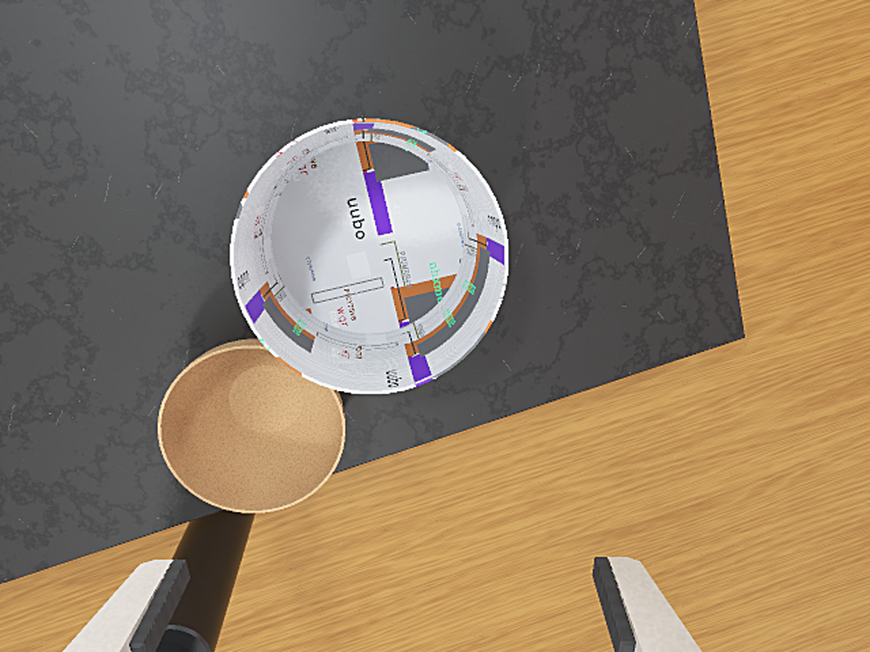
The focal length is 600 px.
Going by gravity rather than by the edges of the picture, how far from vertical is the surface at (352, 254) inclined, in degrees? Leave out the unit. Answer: 90
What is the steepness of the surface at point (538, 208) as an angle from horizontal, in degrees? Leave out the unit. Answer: 0
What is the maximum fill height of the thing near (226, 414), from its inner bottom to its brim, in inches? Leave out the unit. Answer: 3.1
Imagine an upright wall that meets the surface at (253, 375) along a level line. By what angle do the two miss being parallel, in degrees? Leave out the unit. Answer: 88
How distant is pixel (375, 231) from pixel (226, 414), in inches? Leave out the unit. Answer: 9.5
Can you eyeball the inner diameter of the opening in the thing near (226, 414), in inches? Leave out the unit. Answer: 6.3
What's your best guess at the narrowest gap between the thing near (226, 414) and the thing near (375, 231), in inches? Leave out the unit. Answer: 0.4
